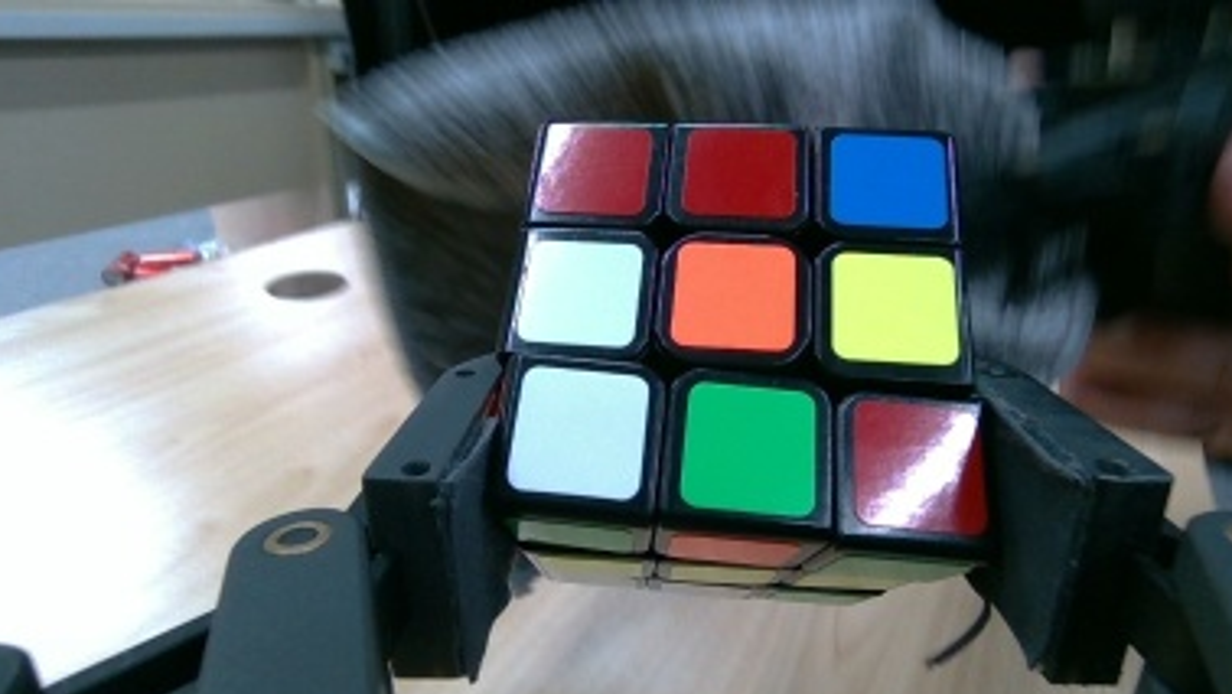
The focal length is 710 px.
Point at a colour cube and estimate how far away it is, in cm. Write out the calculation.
Pixel: (738, 461)
Edge pixels: (503, 356), (969, 367)
Apparent size = √((969 - 503)² + (367 - 356)²) = 466 px
Actual size ≈ 5.8 cm
Distance from the camera = focal length · actual size / apparent size = 710 · 5.8 / 466 = 8.8 cm
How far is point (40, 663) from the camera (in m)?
0.210
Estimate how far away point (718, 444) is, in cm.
8.3
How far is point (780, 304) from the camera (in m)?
0.089
